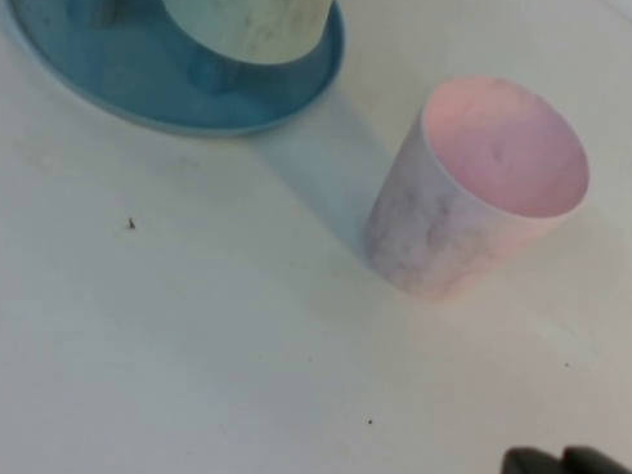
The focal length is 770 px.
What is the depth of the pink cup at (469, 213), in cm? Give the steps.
True span: about 10.4 cm
Endpoints: (423, 298), (535, 95)
Span in the image = sqrt((535 - 423)^2 + (298 - 95)^2) = 232 px
Distance = focal length * true span / span in the image = 770 * 10.4 / 232 = 34.5 cm
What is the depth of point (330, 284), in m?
0.372
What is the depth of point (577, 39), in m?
0.533
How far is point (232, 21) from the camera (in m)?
0.329
